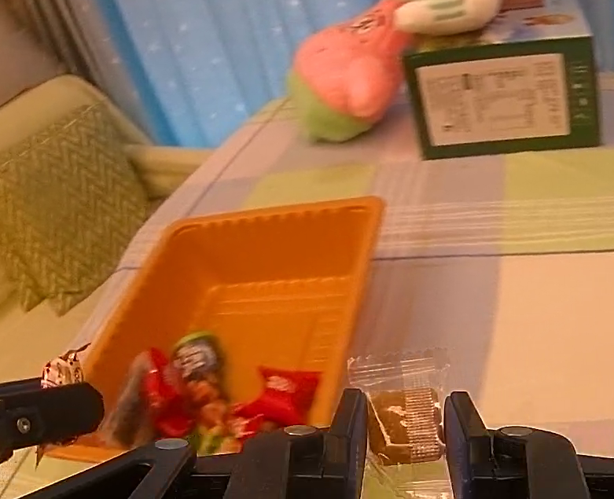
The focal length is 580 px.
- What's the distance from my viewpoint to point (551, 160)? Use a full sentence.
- Point (551, 160) is at a depth of 0.57 m.
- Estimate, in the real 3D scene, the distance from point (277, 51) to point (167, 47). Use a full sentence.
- The real-world distance between point (277, 51) and point (167, 47) is approximately 0.36 m.
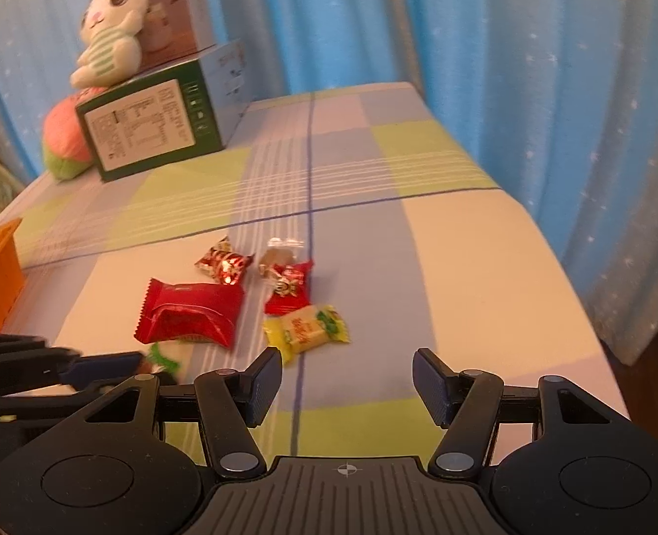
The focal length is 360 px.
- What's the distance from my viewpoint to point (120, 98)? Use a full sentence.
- Point (120, 98) is at a depth of 0.39 m.
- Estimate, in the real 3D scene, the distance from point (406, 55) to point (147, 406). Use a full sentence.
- The real-world distance between point (406, 55) and point (147, 406) is approximately 0.64 m.
